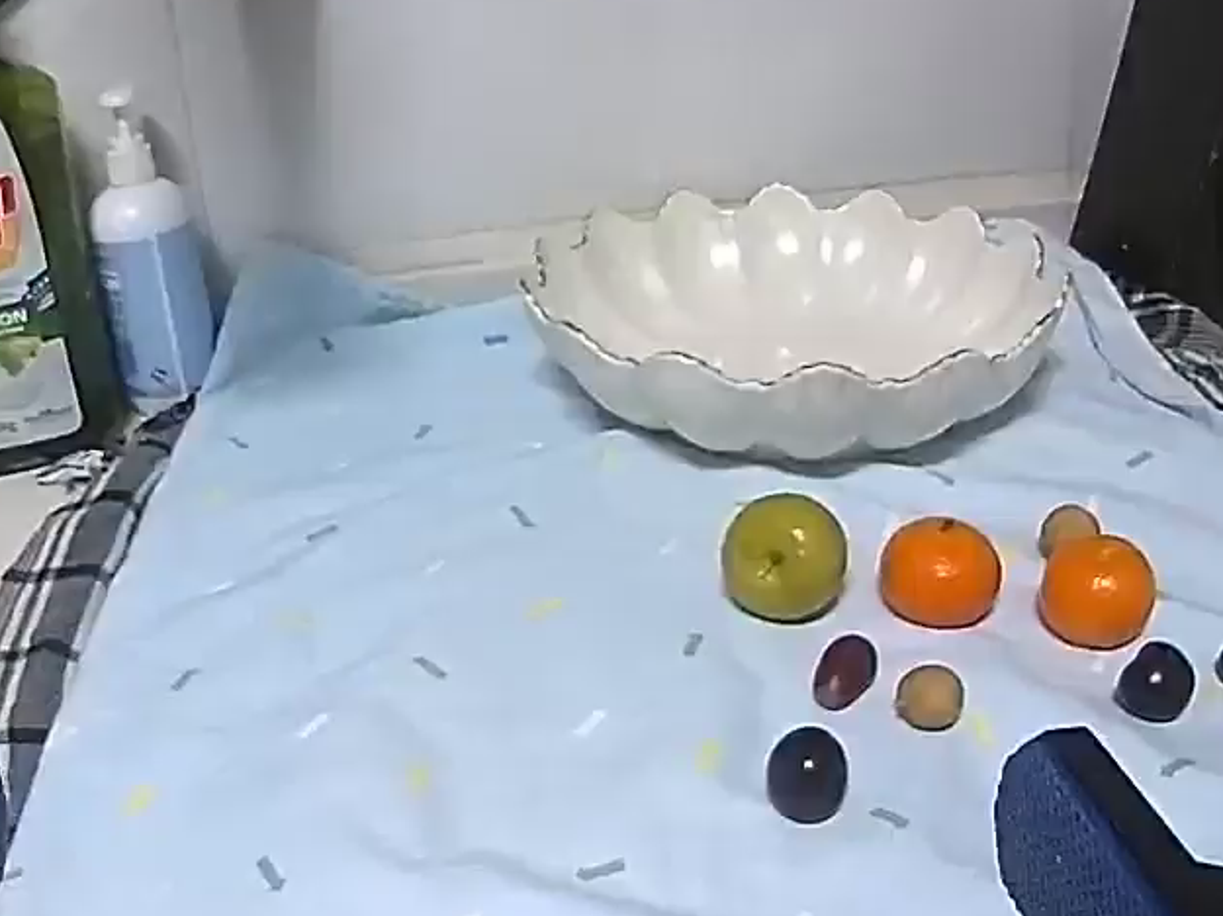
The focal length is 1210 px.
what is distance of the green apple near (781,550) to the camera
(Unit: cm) Estimated at 42.6 cm.
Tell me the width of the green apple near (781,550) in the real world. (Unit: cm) About 4.7 cm across.
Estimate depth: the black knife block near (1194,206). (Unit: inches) Maybe 24.1 in.
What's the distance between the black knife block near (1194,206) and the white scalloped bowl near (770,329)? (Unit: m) It's about 0.268 m.
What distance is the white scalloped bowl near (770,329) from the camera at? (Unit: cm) Roughly 68.1 cm.
